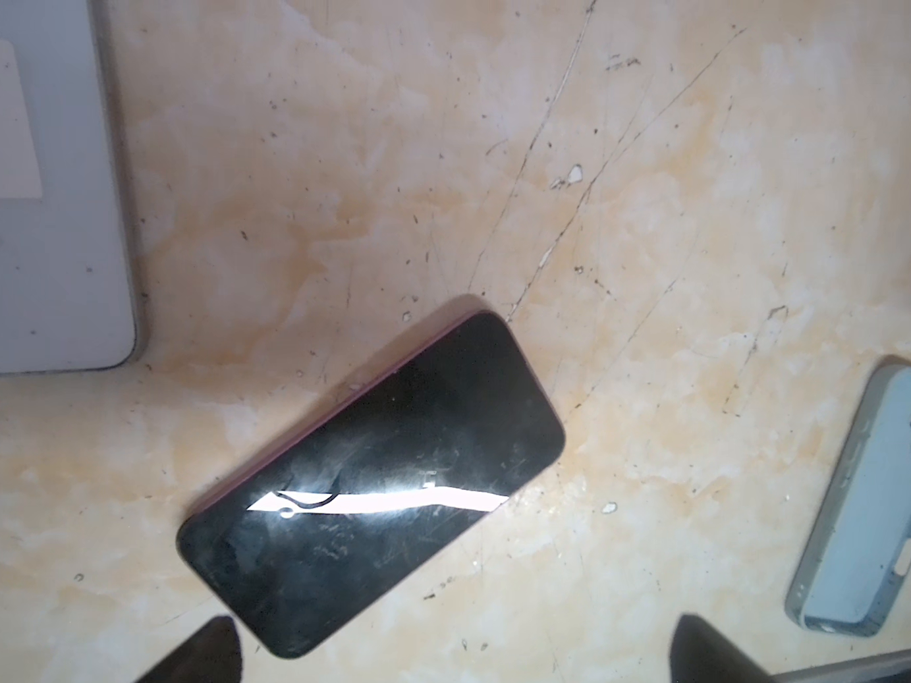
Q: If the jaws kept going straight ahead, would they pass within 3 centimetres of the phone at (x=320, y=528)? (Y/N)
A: N.
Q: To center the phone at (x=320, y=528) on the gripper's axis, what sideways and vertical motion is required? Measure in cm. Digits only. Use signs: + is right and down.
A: -5.0, 3.4
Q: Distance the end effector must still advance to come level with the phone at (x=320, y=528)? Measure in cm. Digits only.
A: 7.1
